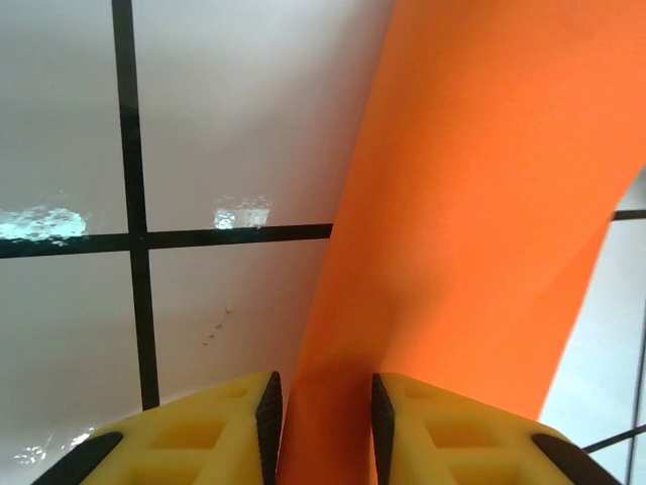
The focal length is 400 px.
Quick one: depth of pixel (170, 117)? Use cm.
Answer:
The estimated depth of pixel (170, 117) from the camera is 9cm.
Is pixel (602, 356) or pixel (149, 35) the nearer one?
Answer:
Between pixel (602, 356) and pixel (149, 35), the one more in the foreground is pixel (149, 35).
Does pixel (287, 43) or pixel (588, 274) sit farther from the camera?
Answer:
Of pixel (287, 43) and pixel (588, 274), the one with the larger depth is pixel (588, 274).
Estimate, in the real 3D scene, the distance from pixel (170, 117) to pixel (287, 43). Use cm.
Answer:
Straight-line distance, pixel (170, 117) to pixel (287, 43): 3cm.
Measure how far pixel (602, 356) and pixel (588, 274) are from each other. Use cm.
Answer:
Measured in 3D, the distance from pixel (602, 356) to pixel (588, 274) is 4cm.
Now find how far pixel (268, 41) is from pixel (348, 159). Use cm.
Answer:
As the crow flies, pixel (348, 159) to pixel (268, 41) is 4cm.
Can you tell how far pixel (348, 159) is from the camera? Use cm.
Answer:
The distance between the lens and pixel (348, 159) is 11cm.
